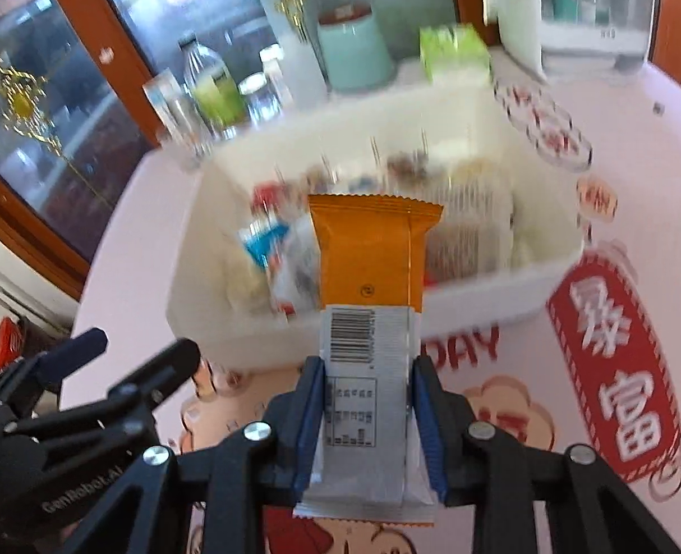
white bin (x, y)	(x=479, y=294)
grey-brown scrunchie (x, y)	grey-brown scrunchie not visible
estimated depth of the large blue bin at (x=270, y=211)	large blue bin not found
